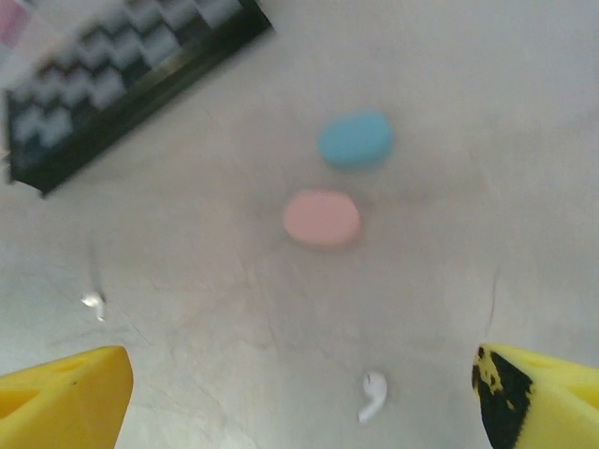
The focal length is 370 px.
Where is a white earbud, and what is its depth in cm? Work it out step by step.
Pixel: (375, 383)
Edge pixels: (370, 418), (377, 372)
Apparent size = √((377 − 370)² + (418 − 372)²) = 47 px
Real size ≈ 2.9 cm
Distance from the camera = focal length × real size / apparent size = 370 × 2.9 / 47 = 22.8 cm
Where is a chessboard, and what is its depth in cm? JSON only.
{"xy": [146, 49], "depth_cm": 41.8}
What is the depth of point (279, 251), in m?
0.313
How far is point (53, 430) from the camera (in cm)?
6.6
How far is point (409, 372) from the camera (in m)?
0.245
